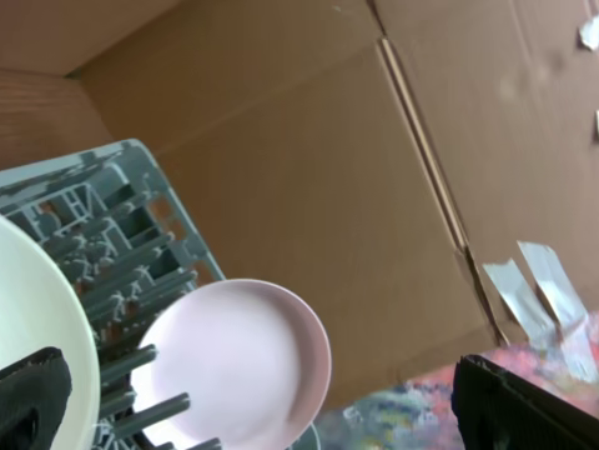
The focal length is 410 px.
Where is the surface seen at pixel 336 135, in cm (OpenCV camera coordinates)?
(5.7, -14.3, 65.7)

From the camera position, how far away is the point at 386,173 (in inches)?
26.75

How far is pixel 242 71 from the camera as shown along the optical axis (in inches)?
24.50

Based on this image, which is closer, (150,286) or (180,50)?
(150,286)

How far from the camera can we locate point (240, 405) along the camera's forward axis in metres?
0.393

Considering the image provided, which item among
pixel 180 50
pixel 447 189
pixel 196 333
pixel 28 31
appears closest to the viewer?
pixel 196 333

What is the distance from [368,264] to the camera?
72.3cm

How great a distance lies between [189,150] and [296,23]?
0.838 feet

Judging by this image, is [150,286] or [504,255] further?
[504,255]

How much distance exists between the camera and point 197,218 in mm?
682

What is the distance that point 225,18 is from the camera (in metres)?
0.600

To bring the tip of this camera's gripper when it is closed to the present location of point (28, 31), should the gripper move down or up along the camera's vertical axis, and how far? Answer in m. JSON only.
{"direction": "up", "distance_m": 0.241}

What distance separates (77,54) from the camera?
52.8 cm

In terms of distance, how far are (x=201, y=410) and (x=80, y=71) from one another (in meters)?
0.541

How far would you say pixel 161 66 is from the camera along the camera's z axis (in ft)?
2.011

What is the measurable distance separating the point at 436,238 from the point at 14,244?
2.158ft

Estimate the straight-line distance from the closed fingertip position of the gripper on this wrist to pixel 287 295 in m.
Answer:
0.288

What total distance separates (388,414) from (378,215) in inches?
16.61

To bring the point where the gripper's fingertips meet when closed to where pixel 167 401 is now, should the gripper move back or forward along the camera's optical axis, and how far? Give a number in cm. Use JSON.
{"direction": "forward", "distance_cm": 23.2}

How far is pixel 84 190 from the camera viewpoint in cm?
46.0

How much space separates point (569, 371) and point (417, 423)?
0.994 ft

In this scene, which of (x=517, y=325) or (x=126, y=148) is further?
(x=517, y=325)

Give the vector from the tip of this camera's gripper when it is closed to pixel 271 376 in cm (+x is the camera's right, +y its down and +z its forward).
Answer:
(-1.9, 11.7, 30.7)

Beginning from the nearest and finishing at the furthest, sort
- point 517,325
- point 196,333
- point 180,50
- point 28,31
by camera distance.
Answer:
point 196,333 → point 28,31 → point 180,50 → point 517,325

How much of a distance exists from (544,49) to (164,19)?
0.577 metres

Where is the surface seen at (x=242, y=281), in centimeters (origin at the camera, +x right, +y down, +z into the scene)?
(-5.2, 5.1, 36.4)

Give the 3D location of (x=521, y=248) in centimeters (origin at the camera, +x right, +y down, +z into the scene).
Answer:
(37.8, 4.0, 73.1)
